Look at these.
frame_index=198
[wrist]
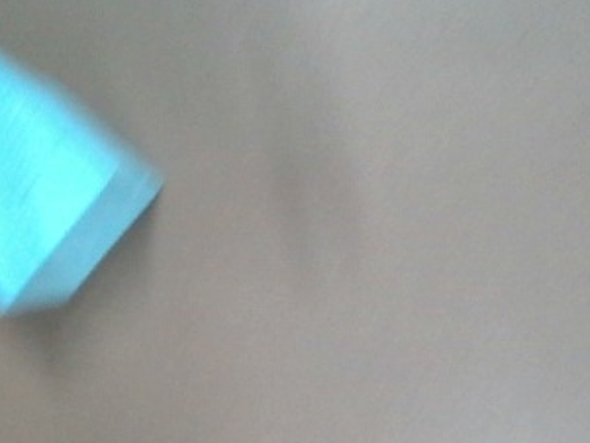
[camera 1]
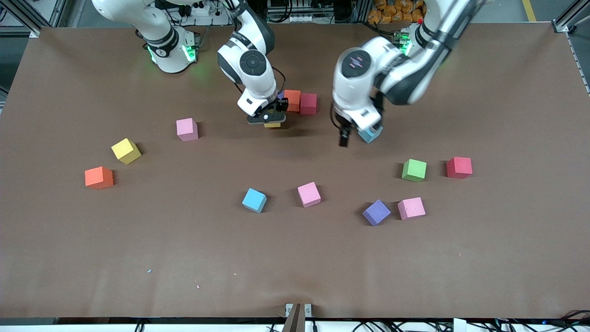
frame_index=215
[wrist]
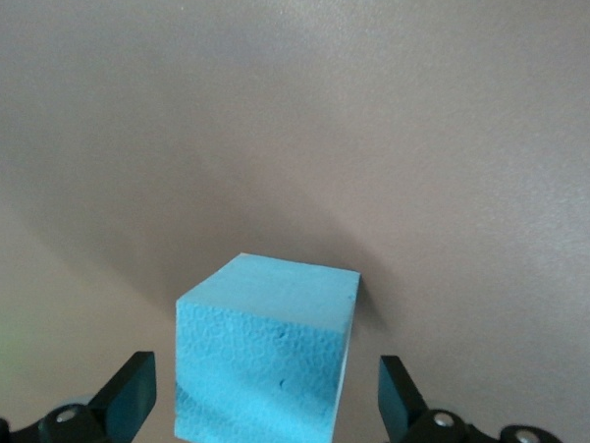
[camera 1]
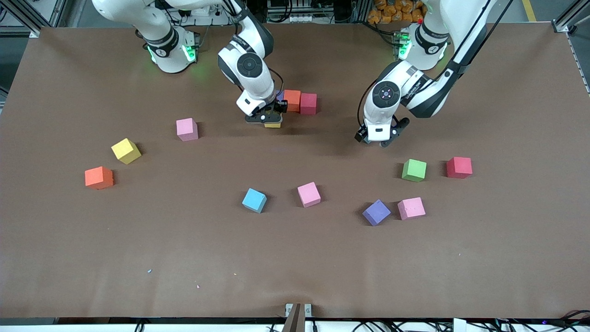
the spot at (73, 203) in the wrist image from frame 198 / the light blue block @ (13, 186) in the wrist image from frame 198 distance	2.1 cm.
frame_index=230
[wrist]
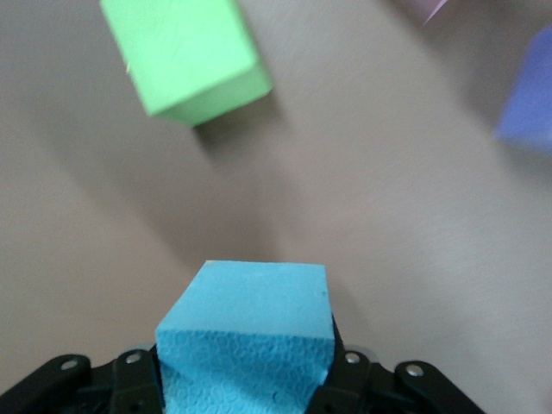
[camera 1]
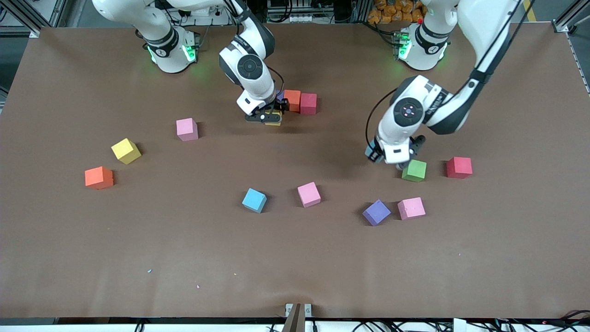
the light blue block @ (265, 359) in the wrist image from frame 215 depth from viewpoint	12.4 cm.
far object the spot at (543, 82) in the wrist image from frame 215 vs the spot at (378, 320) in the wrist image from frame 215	The spot at (378, 320) in the wrist image from frame 215.
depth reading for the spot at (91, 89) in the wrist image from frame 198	31.0 cm.
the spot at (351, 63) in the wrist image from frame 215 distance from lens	15.9 cm.
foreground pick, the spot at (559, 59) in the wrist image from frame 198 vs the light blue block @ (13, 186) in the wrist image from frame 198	The light blue block @ (13, 186) in the wrist image from frame 198.
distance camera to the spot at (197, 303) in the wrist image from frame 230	12.7 cm.
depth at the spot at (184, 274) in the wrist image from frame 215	19.7 cm.
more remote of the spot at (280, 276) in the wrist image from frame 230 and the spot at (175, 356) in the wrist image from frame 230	The spot at (280, 276) in the wrist image from frame 230.
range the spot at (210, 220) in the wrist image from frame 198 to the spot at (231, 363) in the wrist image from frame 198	5.8 cm.
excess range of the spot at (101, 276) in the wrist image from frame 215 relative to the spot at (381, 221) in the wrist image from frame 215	4.0 cm.
